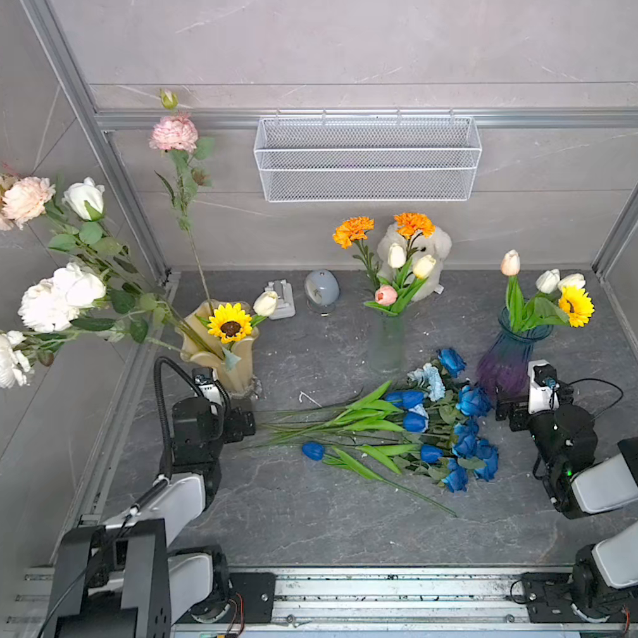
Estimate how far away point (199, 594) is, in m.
0.61
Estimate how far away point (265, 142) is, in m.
0.94
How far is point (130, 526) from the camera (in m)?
0.47
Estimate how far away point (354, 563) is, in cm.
79.7
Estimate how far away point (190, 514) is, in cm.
60.1
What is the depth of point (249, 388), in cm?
97.3
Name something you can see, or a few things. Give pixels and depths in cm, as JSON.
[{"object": "blue tulip from purple vase", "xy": [374, 416], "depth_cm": 87.8}, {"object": "blue rose", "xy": [362, 459], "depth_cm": 90.2}, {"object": "blue tulip middle pile", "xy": [429, 453], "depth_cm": 86.5}, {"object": "clear green glass vase", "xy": [388, 332], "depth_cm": 94.2}, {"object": "orange carnation small", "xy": [355, 229], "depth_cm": 80.9}, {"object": "orange carnation large", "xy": [409, 224], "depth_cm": 82.9}]
